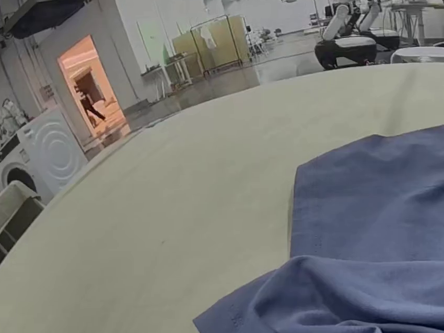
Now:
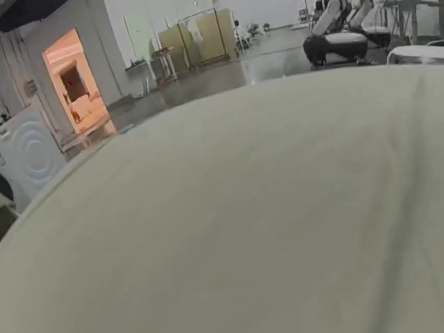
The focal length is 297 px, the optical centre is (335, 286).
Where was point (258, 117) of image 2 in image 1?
[274, 107]
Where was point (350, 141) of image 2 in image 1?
[347, 119]
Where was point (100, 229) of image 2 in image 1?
[145, 189]
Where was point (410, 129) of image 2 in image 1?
[395, 109]
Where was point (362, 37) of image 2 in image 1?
[371, 41]
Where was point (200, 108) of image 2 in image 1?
[222, 104]
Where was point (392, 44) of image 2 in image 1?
[399, 47]
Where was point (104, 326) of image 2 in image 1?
[155, 239]
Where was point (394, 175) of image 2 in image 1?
[377, 137]
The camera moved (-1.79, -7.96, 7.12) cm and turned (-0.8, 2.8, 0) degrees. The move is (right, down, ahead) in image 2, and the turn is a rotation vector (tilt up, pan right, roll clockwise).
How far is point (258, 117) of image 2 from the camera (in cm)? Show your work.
Same point in image 1: (274, 107)
Lens distortion: too large to triangulate
Estimated depth ≈ 40.4 cm
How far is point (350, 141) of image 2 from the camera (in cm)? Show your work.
Same point in image 1: (347, 119)
Lens distortion: too large to triangulate
Estimated depth ≈ 29.3 cm
